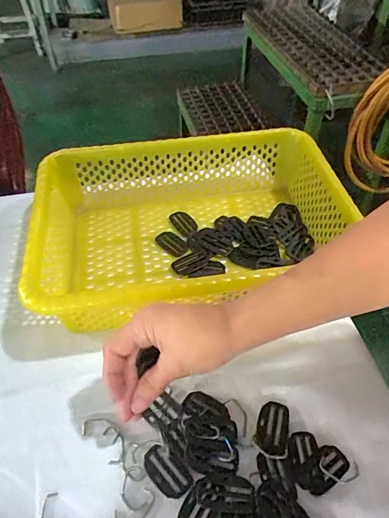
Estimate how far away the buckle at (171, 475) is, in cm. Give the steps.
Endpoints: (148, 450), (185, 493)
Actual span ≈ 4.9 cm
Span in pixels = sqrt((185 - 148)^2 + (493 - 450)^2) = 57 px
Focal length ≈ 400 px
Depth = focal length * actual span / span in pixels = 400 * 4.9 / 57 = 34.4 cm
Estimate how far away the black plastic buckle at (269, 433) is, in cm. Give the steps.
Endpoints: (274, 401), (270, 457)
Actual span ≈ 5.1 cm
Span in pixels = sqrt((274 - 270)^2 + (457 - 401)^2) = 56 px
Depth = focal length * actual span / span in pixels = 400 * 5.1 / 56 = 36.4 cm
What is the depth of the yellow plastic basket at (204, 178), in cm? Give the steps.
Endpoints: (23, 250), (361, 217)
Actual span ≈ 40.4 cm
Span in pixels = sqrt((361 - 23)^2 + (250 - 217)^2) = 340 px
Depth = focal length * actual span / span in pixels = 400 * 40.4 / 340 = 47.5 cm
